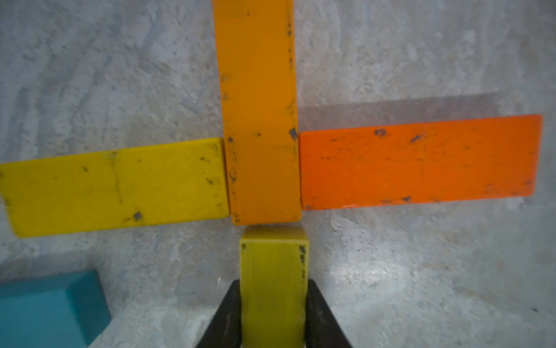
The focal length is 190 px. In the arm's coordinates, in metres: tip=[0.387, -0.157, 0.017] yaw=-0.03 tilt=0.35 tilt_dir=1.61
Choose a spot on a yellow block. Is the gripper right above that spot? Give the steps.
Yellow block: at (272, 256)
Going straight down, the gripper lands at: (274, 286)
Offset right in the picture ≈ -0.001 m
Offset up in the picture ≈ 0.023 m
Picture right, in the arm's axes = (cos(yaw), sin(yaw)) = (cos(-0.03), sin(-0.03)) = (1.000, -0.030)
Picture up, in the arm's axes = (-sin(yaw), cos(yaw)) = (0.030, 1.000)
Move = offset right × picture right + offset up × picture up = -0.001 × (1.000, -0.030) + 0.023 × (0.030, 1.000) = (0.000, 0.023) m
New position = tip + move = (0.387, -0.157) + (0.000, 0.023) = (0.387, -0.134) m
Length of the move = √(0.000² + 0.023²) = 0.023 m
Lined up (within 0.02 m)? 0.023 ≥ 0.02, so no
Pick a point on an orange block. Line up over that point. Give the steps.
Orange block: at (417, 162)
Going straight down, the gripper lands at: (274, 286)
Offset right in the picture ≈ 0.053 m
Offset up in the picture ≈ 0.058 m
Picture right, in the arm's axes = (cos(yaw), sin(yaw)) = (cos(-0.03), sin(-0.03)) = (1.000, -0.030)
Picture up, in the arm's axes = (-sin(yaw), cos(yaw)) = (0.030, 1.000)
Move = offset right × picture right + offset up × picture up = 0.053 × (1.000, -0.030) + 0.058 × (0.030, 1.000) = (0.055, 0.056) m
New position = tip + move = (0.387, -0.157) + (0.055, 0.056) = (0.442, -0.101) m
Length of the move = √(0.055² + 0.056²) = 0.078 m
Already lined up (within 0.02 m)? 0.078 ≥ 0.02, so no
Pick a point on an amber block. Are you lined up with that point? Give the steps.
Amber block: at (259, 105)
Going straight down, the gripper lands at: (274, 286)
Offset right in the picture ≈ -0.005 m
Offset up in the picture ≈ 0.077 m
Picture right, in the arm's axes = (cos(yaw), sin(yaw)) = (cos(-0.03), sin(-0.03)) = (1.000, -0.030)
Picture up, in the arm's axes = (-sin(yaw), cos(yaw)) = (0.030, 1.000)
Move = offset right × picture right + offset up × picture up = -0.005 × (1.000, -0.030) + 0.077 × (0.030, 1.000) = (-0.003, 0.077) m
New position = tip + move = (0.387, -0.157) + (-0.003, 0.077) = (0.384, -0.080) m
Length of the move = √((-0.003)² + 0.077²) = 0.077 m
Lined up (within 0.02 m)? 0.077 ≥ 0.02, so no
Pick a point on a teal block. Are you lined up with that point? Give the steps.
Teal block: at (45, 306)
Going straight down, the gripper lands at: (274, 286)
Offset right in the picture ≈ -0.098 m
Offset up in the picture ≈ 0.000 m
Picture right, in the arm's axes = (cos(yaw), sin(yaw)) = (cos(-0.03), sin(-0.03)) = (1.000, -0.030)
Picture up, in the arm's axes = (-sin(yaw), cos(yaw)) = (0.030, 1.000)
Move = offset right × picture right + offset up × picture up = -0.098 × (1.000, -0.030) + 0.000 × (0.030, 1.000) = (-0.098, 0.003) m
New position = tip + move = (0.387, -0.157) + (-0.098, 0.003) = (0.289, -0.154) m
Length of the move = √((-0.098)² + 0.003²) = 0.098 m
Lined up (within 0.02 m)? 0.098 ≥ 0.02, so no
